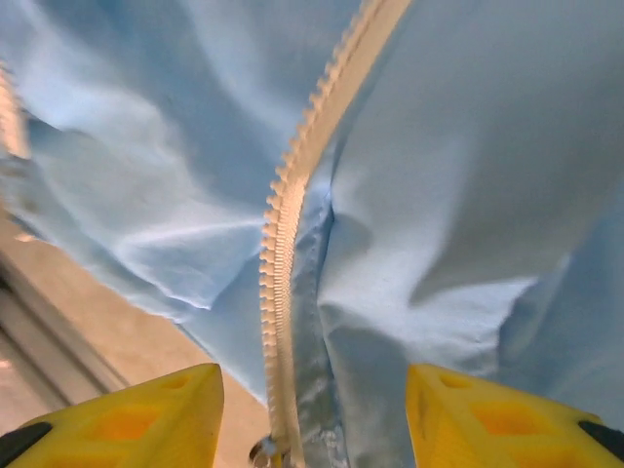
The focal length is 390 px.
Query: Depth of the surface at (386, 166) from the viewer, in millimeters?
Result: about 119 mm
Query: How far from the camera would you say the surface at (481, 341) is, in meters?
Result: about 0.13 m
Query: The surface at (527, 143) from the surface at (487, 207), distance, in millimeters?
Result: about 22 mm
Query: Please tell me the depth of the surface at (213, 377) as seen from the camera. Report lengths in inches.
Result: about 3 in
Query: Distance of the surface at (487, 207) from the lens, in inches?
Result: about 5 in
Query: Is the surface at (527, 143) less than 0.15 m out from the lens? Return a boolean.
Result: true
